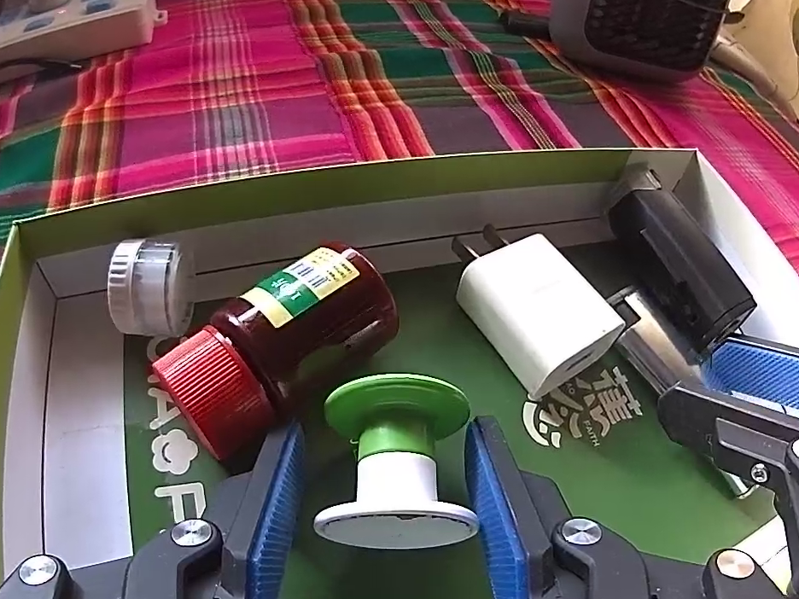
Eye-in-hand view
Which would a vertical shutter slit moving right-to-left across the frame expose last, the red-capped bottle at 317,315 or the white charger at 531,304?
The red-capped bottle
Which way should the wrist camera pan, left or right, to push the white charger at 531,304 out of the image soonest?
Left
